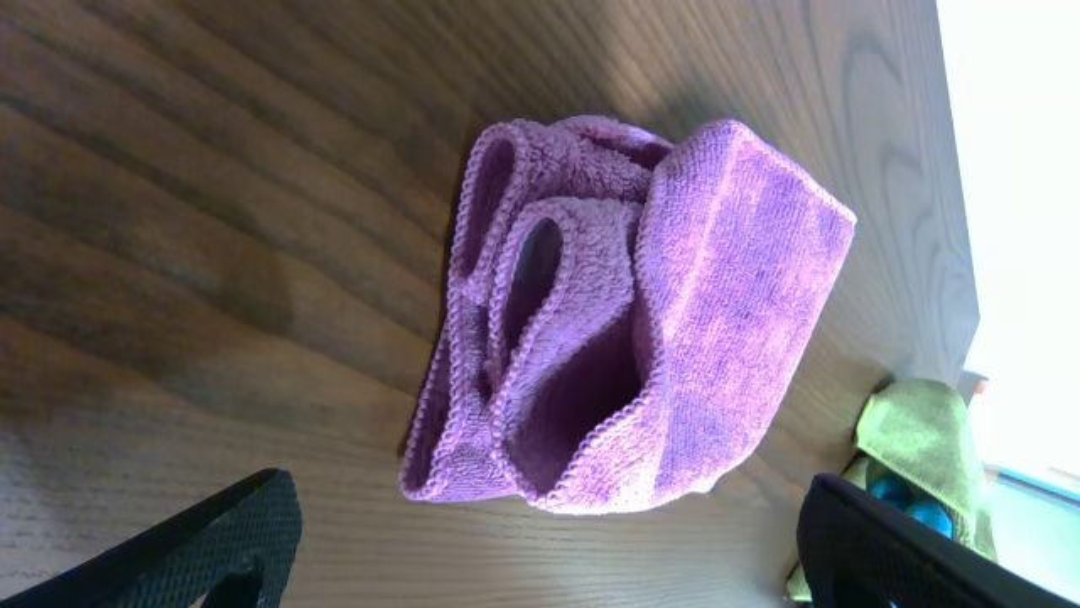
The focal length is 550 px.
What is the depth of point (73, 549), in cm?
10.4
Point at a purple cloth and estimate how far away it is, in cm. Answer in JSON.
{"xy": [628, 330], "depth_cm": 14.4}
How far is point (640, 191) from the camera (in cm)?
15.7
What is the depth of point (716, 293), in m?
0.175
